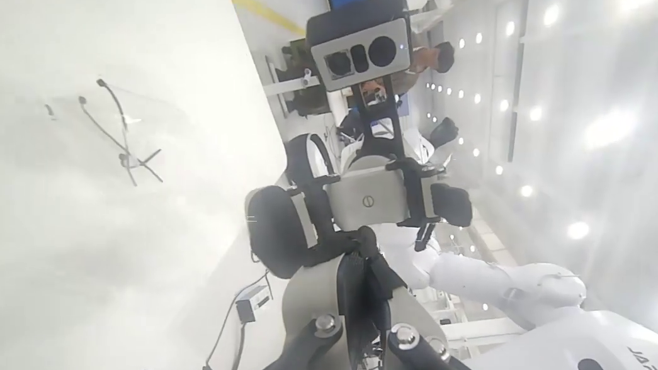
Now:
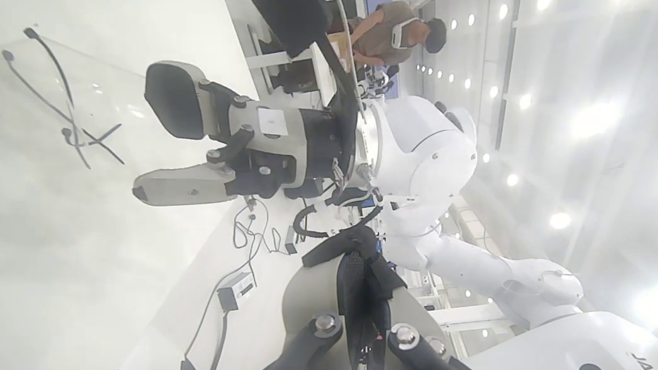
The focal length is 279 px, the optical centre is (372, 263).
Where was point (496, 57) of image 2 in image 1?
[505, 72]
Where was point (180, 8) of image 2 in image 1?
[209, 50]
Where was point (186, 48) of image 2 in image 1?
[213, 82]
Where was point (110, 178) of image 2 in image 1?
[151, 194]
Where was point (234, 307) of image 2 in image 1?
[251, 319]
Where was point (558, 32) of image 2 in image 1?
[566, 45]
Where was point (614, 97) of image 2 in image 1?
[627, 105]
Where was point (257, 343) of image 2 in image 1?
[273, 354]
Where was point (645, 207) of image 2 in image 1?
out of view
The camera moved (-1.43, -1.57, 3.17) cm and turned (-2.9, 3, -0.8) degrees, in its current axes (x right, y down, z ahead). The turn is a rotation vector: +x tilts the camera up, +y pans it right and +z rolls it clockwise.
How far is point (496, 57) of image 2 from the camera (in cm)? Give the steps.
Same point in image 1: (505, 72)
Lens distortion: small
Corrected for the turn = (505, 72) rotated by (2.9, -3, 0.8) degrees = (495, 57)
Parallax in x = 495 − 496 = -1 px, too small to triangulate
Depth by eye ≈ 498.3 cm
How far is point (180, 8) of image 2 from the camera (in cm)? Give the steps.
Same point in image 1: (209, 50)
Lens distortion: small
Corrected for the turn = (209, 50) rotated by (2.9, -3, 0.8) degrees = (185, 16)
Parallax in y = 16 − 8 = 8 px, too small to triangulate
Depth by eye ≈ 40.2 cm
